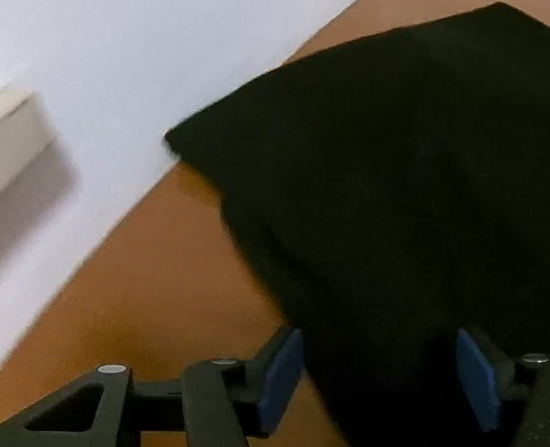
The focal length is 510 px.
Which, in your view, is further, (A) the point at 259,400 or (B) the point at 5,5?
(B) the point at 5,5

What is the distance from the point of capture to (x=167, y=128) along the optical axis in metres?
0.337

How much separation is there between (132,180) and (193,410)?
0.816 ft

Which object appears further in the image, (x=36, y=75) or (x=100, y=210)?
(x=100, y=210)

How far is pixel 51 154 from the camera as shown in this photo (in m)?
0.260

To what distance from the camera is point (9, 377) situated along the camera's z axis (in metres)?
0.238

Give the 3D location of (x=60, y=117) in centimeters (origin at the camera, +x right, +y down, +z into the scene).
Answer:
(-11.9, -5.5, 26.1)

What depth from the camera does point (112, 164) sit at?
0.985ft

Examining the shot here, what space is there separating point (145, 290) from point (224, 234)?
53 millimetres

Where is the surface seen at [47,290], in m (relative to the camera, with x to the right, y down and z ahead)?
(-0.129, 0.037, 0.267)

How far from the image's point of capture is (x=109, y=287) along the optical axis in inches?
10.83

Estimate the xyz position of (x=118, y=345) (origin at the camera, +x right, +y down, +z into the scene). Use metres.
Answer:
(-0.079, 0.059, 0.244)

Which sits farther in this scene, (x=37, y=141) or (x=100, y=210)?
(x=100, y=210)

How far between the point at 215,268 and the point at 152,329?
0.153 ft

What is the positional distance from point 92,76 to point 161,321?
0.460 ft

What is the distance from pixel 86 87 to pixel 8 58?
56 millimetres

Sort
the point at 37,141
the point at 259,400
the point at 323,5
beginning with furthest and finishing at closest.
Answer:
the point at 323,5
the point at 37,141
the point at 259,400

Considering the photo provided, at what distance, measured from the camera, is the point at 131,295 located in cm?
26.7

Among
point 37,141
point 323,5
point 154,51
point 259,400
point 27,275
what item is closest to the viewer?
point 259,400

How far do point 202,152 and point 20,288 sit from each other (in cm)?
14.2

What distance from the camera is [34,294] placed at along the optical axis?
25.9 cm

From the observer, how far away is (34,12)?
230mm

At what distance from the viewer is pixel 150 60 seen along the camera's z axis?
0.312 m
